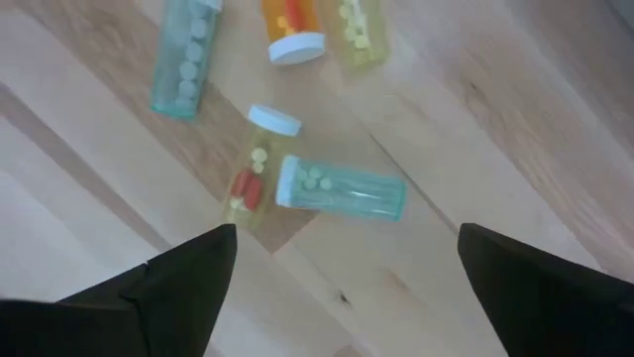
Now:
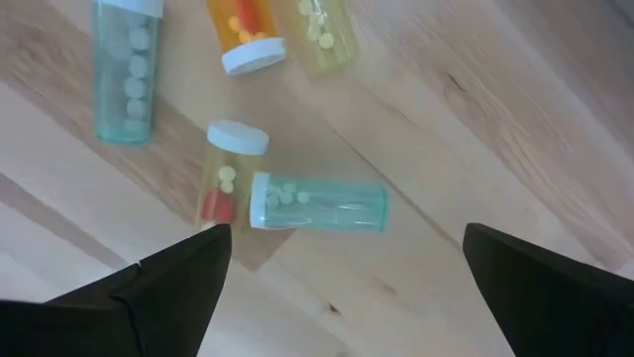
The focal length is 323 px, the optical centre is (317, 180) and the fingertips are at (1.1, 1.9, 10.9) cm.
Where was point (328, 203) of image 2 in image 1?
[349, 189]
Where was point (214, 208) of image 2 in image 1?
[243, 187]
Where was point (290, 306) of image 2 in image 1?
[303, 292]
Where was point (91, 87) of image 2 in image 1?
[151, 69]
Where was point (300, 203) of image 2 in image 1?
[323, 189]
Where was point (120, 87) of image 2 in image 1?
[176, 69]
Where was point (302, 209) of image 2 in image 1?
[325, 193]
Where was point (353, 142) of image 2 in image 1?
[377, 136]
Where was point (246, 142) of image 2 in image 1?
[281, 123]
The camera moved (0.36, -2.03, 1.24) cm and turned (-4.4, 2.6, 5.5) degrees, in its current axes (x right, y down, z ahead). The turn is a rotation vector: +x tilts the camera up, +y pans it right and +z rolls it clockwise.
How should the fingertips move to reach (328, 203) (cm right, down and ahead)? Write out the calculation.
In image 1: (349, 189)
Lens distortion: small
Corrected for the turn = (349, 189) rotated by (4.4, -2.6, -5.5) degrees = (334, 162)
Shift in y = 162 - 203 = -41 px
Pixels from centre = 162 - 180 = -18 px
Depth = (focal length * move down - pixels from centre * move ahead) / shift = (323 * (-2.03) - (-18) * 1.24) / (-41) = (-655.69 - (-22.32)) / (-41) = -633.37 / (-41) = 15.4 cm
Right of the camera = (x - centre x) * depth / focal length = (328 - 317) * 15.4 / 323 = 0.5 cm
Down from the camera = (y - centre y) * depth / focal length = (203 - 180) * 15.4 / 323 = 1.1 cm
Offset = (right, down, depth) - fingertips = (0.5, 1.1, 15.4) - (1.1, 1.9, 10.9) = (-0.6, -0.8, 4.5) cm
Between the fingers? no
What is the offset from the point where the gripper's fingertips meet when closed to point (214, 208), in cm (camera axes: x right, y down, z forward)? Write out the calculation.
In image 1: (243, 187)
Lens distortion: small
Corrected for the turn = (243, 187) rotated by (4.4, -2.6, -5.5) degrees = (227, 170)
Shift in y = 170 - 208 = -38 px
Pixels from centre = 170 - 180 = -10 px
Depth = (focal length * move down - pixels from centre * move ahead) / shift = (323 * (-2.03) - (-10) * 1.24) / (-38) = (-655.69 - (-12.4)) / (-38) = -643.29 / (-38) = 16.9 cm
Right of the camera = (x - centre x) * depth / focal length = (214 - 317) * 16.9 / 323 = -5.4 cm
Down from the camera = (y - centre y) * depth / focal length = (208 - 180) * 16.9 / 323 = 1.5 cm
Offset = (right, down, depth) - fingertips = (-5.4, 1.5, 16.9) - (1.1, 1.9, 10.9) = (-6.5, -0.4, 6.0) cm
Between the fingers? no
